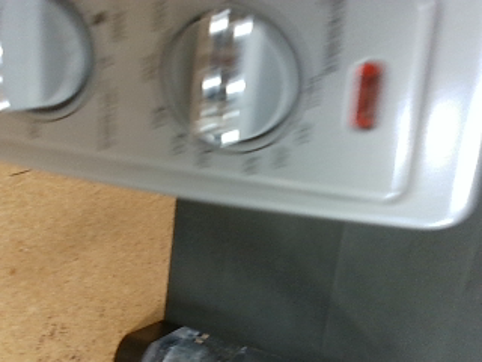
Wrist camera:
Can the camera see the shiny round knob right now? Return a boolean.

true

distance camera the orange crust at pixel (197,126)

I don't see any orange crust in this image.

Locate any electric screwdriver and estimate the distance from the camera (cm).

No electric screwdriver in view, so I can't say.

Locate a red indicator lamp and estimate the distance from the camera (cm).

(366,94), 13.1 cm

